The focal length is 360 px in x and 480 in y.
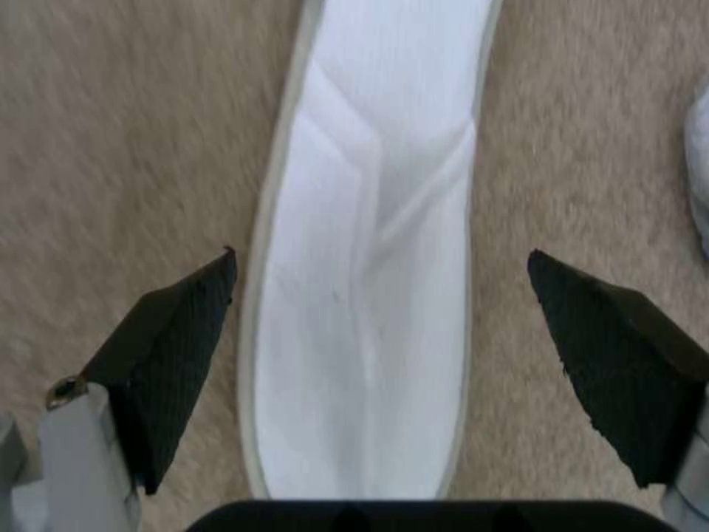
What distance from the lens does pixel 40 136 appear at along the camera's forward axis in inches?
4.78

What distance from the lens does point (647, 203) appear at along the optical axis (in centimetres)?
21.2

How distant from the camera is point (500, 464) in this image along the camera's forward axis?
197 mm

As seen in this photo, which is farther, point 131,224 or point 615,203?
point 615,203

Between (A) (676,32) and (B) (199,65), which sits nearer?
(B) (199,65)

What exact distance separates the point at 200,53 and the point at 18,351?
0.336ft

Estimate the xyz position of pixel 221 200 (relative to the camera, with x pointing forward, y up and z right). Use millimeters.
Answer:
(141, 20, -53)

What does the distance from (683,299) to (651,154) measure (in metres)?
0.078

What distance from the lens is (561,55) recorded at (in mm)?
182

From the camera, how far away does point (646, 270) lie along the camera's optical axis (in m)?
0.217

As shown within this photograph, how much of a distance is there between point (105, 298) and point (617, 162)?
25.7cm

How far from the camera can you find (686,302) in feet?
0.757

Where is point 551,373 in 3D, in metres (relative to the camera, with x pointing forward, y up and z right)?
(0.201, -0.044, 0.110)

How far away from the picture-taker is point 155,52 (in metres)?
0.129

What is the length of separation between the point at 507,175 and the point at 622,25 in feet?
0.311

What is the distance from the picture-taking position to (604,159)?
198 mm

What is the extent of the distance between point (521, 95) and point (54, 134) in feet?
0.645

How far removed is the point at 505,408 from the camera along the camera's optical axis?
0.194 meters

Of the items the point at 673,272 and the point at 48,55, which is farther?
the point at 673,272

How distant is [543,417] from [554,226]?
81 millimetres

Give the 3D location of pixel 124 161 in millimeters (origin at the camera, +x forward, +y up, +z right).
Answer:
(130, 29, -84)
